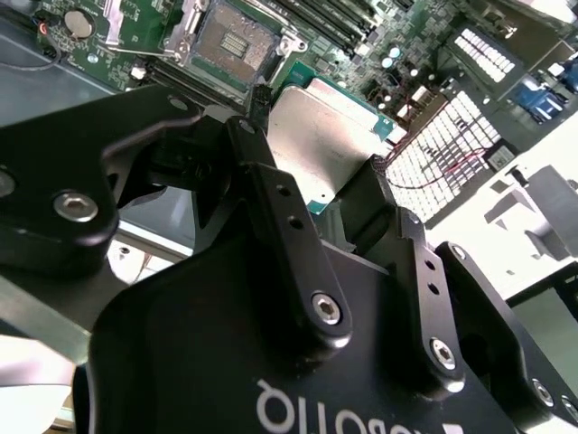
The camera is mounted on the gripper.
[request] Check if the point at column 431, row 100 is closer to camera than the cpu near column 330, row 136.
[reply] No.
